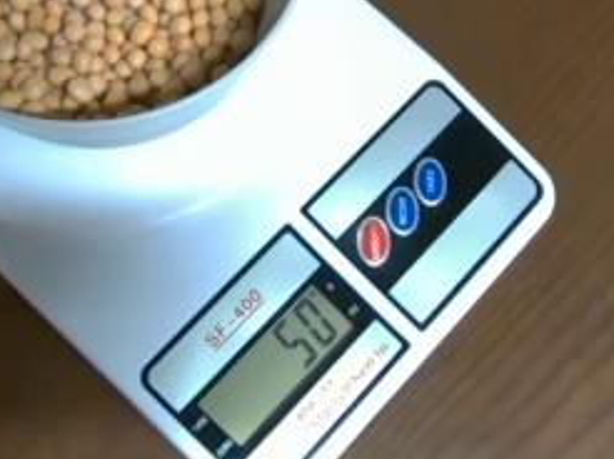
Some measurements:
The real width of the display is roughly 2 centimetres.
The picture puts the white scale at a depth of 26 centimetres.
The real-world distance between the white scale @ 260,253 and the display @ 310,328 is approximately 3 centimetres.
At full length, the display measures close to 5 centimetres.
